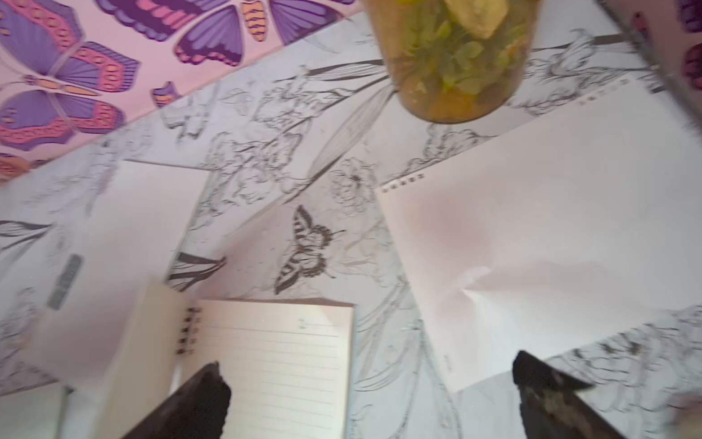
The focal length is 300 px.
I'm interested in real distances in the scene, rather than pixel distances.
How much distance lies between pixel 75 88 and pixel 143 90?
0.292ft

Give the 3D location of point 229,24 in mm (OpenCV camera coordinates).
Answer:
(-173, -260, 438)

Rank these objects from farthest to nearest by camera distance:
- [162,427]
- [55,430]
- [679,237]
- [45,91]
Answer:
[45,91], [55,430], [679,237], [162,427]

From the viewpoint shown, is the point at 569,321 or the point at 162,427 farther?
the point at 569,321

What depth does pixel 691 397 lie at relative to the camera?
0.611 feet

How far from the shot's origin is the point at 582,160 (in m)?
0.254

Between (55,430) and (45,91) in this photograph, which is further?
(45,91)

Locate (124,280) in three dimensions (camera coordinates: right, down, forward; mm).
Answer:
(-276, 69, 392)

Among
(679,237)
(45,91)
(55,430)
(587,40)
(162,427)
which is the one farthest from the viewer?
(45,91)

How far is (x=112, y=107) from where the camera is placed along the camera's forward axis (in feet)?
1.717

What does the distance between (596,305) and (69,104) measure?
0.734 m

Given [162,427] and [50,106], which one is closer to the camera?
[162,427]

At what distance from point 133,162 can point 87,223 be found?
10.3 cm

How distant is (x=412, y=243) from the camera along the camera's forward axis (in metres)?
0.286

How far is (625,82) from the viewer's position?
26.0 cm

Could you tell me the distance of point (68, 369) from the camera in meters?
0.377

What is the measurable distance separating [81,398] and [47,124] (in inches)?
16.70

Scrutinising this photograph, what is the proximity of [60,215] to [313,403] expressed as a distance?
499mm

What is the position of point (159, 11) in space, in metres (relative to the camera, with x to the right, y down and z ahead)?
(-0.253, -0.258, 0.411)

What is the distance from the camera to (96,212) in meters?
0.469

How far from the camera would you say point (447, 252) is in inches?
10.69

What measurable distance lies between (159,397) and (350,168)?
0.286 metres

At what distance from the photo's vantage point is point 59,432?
14.21 inches
